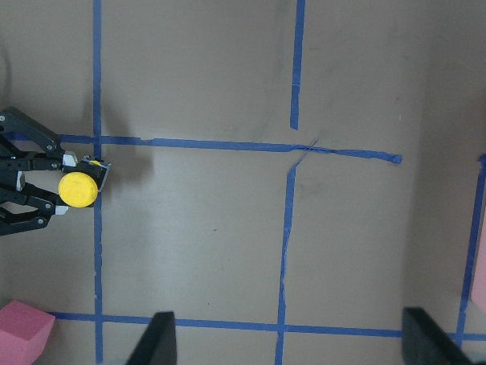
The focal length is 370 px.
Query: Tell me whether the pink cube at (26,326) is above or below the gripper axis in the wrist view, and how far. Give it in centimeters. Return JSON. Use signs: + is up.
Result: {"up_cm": -15.1}
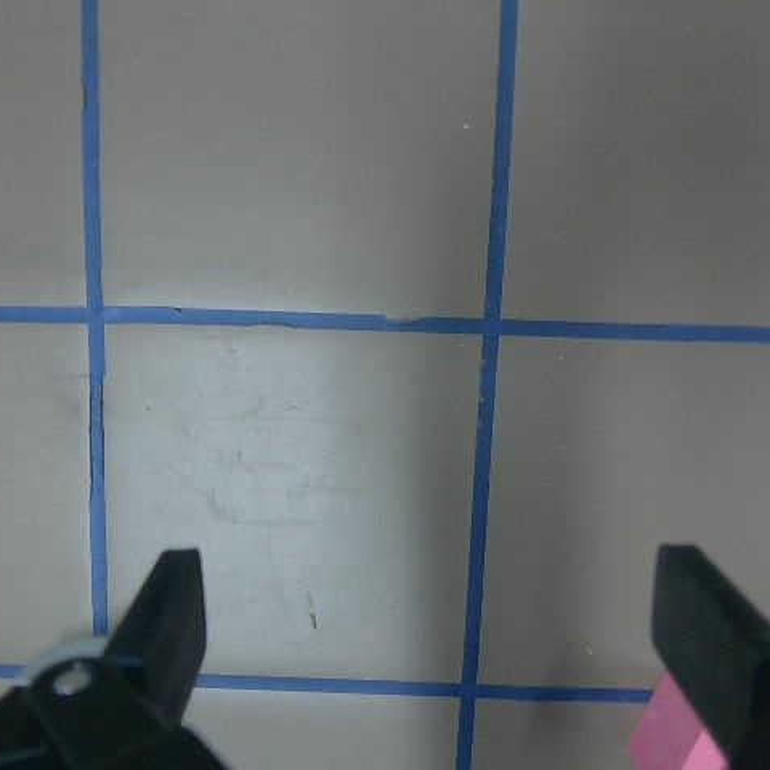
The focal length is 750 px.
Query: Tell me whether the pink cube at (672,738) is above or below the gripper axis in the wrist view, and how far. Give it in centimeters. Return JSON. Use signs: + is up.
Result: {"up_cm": -23.0}
